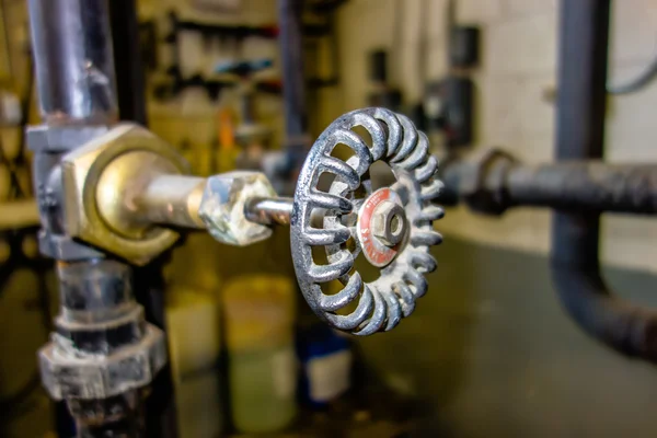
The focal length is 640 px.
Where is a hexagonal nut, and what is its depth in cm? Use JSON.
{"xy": [89, 184], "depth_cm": 28.4}
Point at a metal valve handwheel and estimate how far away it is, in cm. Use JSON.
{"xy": [366, 222], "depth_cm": 24.2}
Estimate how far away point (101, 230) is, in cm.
29.0
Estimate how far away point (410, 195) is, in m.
0.264
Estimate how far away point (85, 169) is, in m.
0.282
